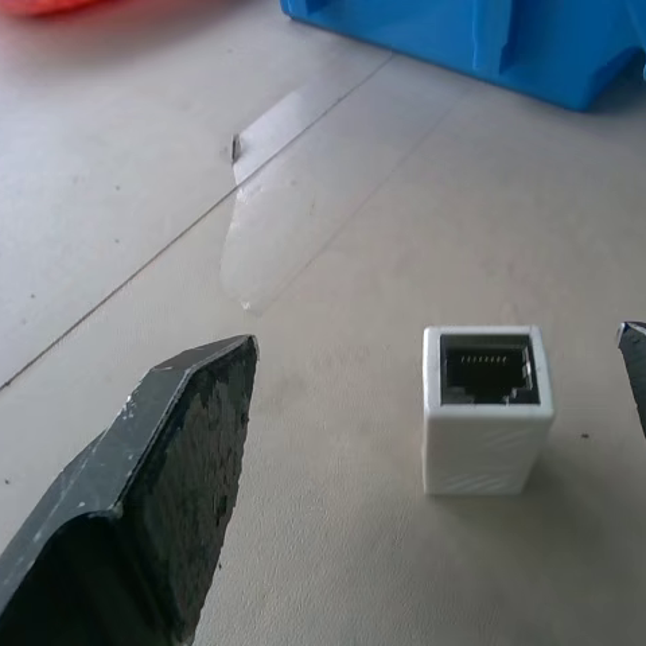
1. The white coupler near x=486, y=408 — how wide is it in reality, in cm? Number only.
2.0
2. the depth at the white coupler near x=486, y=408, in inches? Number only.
3.3
